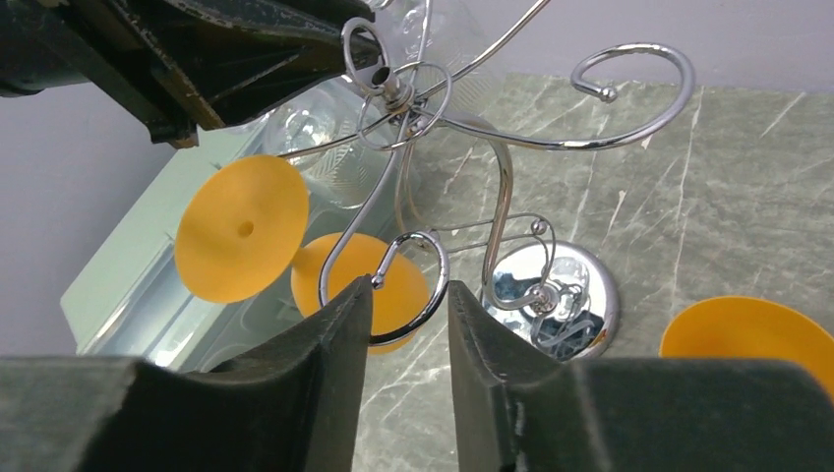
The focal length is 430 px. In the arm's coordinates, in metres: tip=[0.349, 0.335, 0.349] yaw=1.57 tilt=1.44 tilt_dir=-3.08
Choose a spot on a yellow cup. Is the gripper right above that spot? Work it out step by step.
Yellow cup: pixel (731, 326)
Spot straight below the gripper: (587, 419)
Error right in the image ≈ 0.118 m
Error up in the image ≈ 0.029 m
Image right, in the arm's axes = (cos(yaw), sin(yaw)) = (cos(1.57), sin(1.57)) = (0.001, 1.000)
Image up, in the arm's axes = (-sin(yaw), cos(yaw)) = (-1.000, 0.001)
Move = error right * image right + error up * image up = 0.118 * (0.001, 1.000) + 0.029 * (-1.000, 0.001) = (-0.029, 0.118) m
Goal = tip + move = (0.349, 0.335) + (-0.029, 0.118) = (0.320, 0.453) m
Distance to move = sqrt((-0.029)^2 + 0.118^2) = 0.122 m
Lined up (within 0.02 m)? 0.122 >= 0.02, so no
